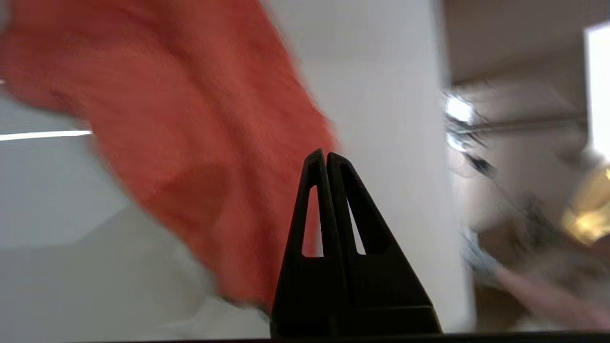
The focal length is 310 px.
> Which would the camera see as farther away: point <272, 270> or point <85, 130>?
Point <272, 270>
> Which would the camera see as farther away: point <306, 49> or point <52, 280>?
Point <306, 49>
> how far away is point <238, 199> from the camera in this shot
0.183 metres
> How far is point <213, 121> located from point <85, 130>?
0.064 metres
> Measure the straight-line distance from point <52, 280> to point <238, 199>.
0.099 metres
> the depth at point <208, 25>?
0.170 metres
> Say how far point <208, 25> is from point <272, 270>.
0.148 metres
